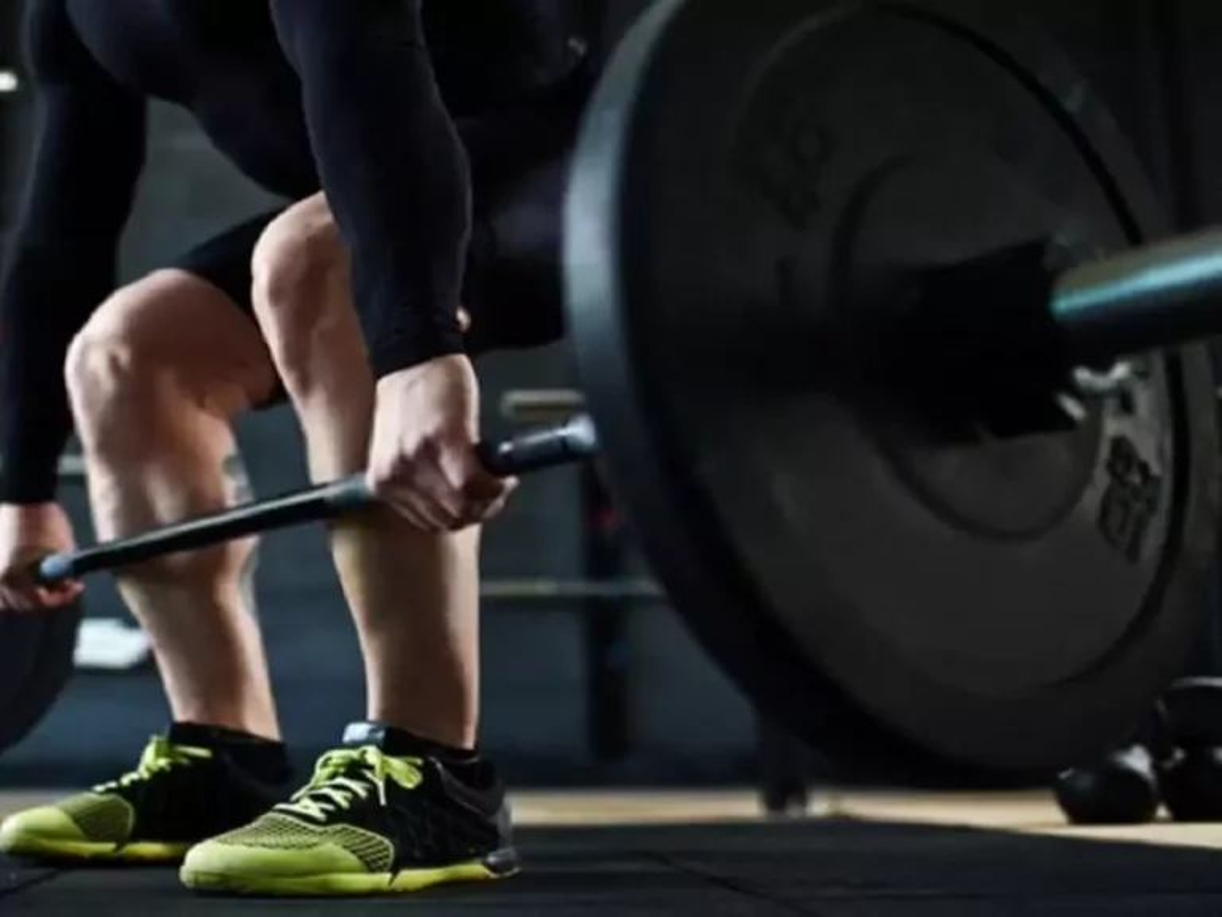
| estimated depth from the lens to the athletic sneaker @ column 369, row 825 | 2.4m |
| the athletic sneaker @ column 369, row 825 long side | 0.3m |
